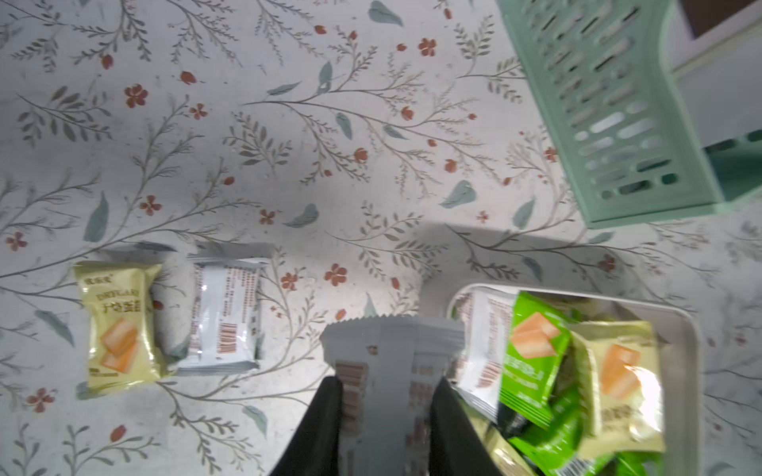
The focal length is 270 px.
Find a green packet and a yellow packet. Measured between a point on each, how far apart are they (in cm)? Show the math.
Green packet: pixel (538, 342), depth ≈ 18.8 cm
Yellow packet: pixel (125, 364), depth ≈ 17.2 cm
Gap in the image plane ≈ 27.6 cm
Depth gap = 18.8 − 17.2 = 1.6 cm
Distance = √(gap in the image plane² + depth gap²) = √(27.6² + 1.6²) = 27.6 cm
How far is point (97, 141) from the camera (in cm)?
19.7
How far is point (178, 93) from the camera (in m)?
0.206
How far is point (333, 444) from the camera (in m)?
0.075
